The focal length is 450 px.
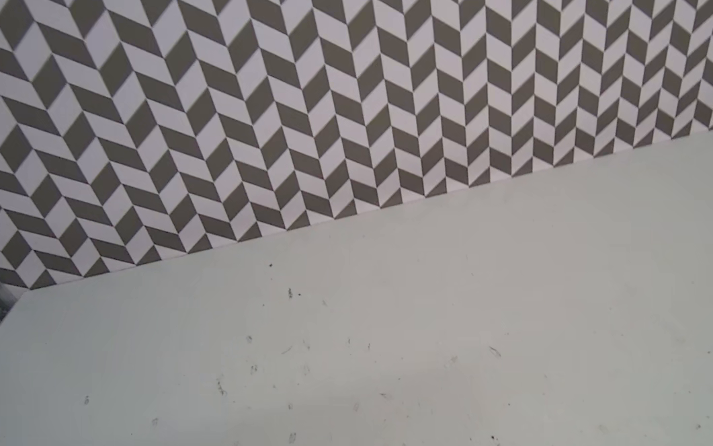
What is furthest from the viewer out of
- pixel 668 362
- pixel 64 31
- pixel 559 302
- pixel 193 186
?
pixel 193 186

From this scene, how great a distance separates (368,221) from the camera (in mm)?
446

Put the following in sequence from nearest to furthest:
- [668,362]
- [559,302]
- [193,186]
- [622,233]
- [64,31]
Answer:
1. [668,362]
2. [559,302]
3. [622,233]
4. [64,31]
5. [193,186]

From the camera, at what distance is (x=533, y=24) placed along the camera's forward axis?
0.440 metres

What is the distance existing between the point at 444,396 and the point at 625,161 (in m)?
0.336

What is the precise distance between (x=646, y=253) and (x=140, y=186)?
447mm

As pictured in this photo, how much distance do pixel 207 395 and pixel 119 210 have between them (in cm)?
24.0

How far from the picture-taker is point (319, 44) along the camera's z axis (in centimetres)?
43.2

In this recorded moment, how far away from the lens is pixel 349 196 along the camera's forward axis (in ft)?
1.601

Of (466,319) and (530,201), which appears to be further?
(530,201)

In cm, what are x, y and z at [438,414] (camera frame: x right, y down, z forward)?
(4.8, 10.4, 24.7)

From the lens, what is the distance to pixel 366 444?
241 mm

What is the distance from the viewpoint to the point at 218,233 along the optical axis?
491 millimetres

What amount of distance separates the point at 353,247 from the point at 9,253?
0.329 m

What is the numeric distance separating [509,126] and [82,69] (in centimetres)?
38.4

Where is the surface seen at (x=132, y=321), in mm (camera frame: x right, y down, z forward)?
(-181, 80, 394)

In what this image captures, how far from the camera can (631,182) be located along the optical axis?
1.349 ft

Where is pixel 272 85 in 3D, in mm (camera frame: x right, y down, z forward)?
(-69, -110, 441)

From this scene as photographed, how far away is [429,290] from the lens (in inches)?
13.44

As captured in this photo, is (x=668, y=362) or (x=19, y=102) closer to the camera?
(x=668, y=362)

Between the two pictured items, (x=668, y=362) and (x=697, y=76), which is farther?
(x=697, y=76)

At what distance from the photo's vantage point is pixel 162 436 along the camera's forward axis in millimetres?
281

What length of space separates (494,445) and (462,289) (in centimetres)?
12.9
